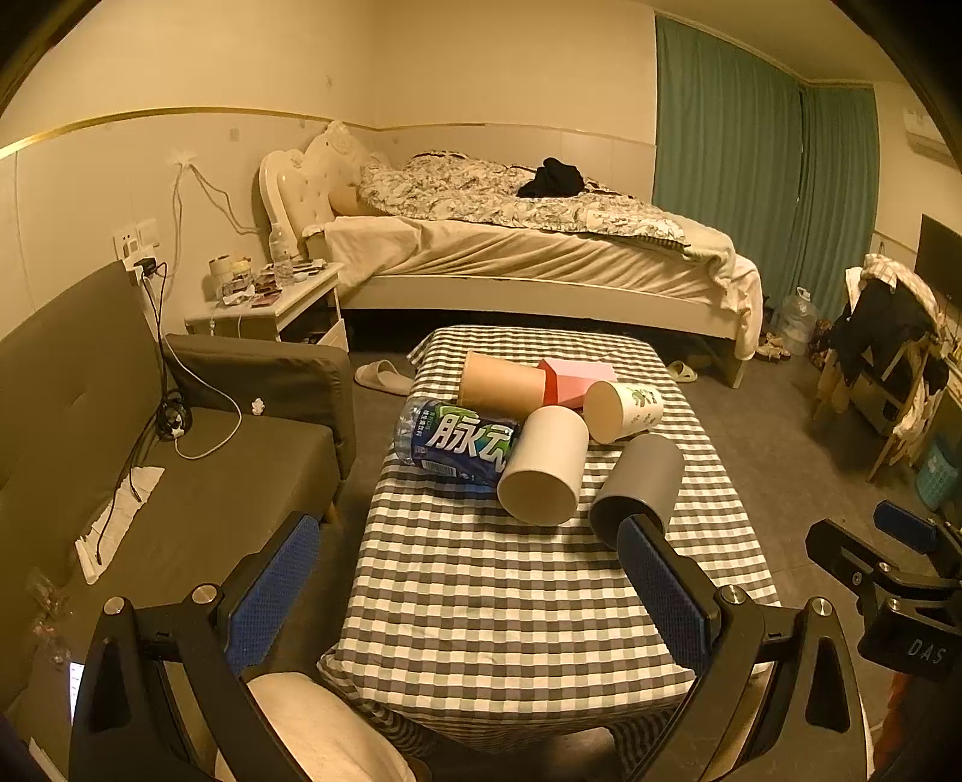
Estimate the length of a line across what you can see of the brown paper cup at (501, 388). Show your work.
Real span ≈ 8.7 cm
Edge pixels: (461, 379), (543, 399)
Apparent span = √((543 − 461)² + (399 − 379)²) = 84 px
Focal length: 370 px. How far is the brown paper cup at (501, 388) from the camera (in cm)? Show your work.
Depth = focal length × real span ÷ apparent span = 370 × 8.7 ÷ 84 = 38.3 cm
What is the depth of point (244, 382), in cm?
75.6
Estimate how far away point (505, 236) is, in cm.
124.7
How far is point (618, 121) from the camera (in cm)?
192.8
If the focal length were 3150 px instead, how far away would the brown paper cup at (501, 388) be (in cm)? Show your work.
Depth = focal length × real span ÷ apparent span = 3150 × 8.7 ÷ 84 = 326.2 cm
